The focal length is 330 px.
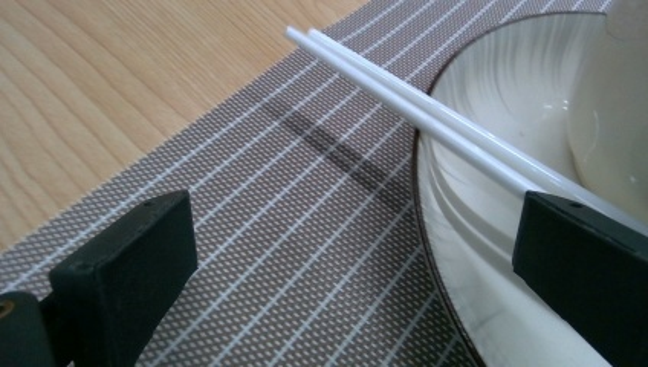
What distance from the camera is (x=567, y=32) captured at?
139 mm

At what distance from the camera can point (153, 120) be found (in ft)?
0.457

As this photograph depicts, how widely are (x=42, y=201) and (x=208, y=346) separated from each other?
0.082 meters

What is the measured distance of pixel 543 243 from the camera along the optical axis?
0.076 m

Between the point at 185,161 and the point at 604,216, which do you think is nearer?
the point at 604,216

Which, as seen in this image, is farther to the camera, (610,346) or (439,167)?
(439,167)

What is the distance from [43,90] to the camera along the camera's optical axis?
0.143 m

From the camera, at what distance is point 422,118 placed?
0.105 meters

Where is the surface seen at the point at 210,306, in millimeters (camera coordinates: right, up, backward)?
(-36, -40, -106)

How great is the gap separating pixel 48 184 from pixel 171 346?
78 mm

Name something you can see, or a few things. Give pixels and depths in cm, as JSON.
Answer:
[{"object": "grey striped woven placemat", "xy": [306, 253], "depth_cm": 11.6}]

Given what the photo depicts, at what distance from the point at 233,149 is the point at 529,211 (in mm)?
104

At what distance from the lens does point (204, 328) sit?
10.3cm

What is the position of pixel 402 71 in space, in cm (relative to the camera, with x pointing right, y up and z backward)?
(3.9, 5.5, -16.2)

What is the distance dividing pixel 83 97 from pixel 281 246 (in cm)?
11.1

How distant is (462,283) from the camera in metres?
0.100

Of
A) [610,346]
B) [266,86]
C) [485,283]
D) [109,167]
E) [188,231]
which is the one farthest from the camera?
[266,86]

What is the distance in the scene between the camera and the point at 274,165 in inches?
5.20
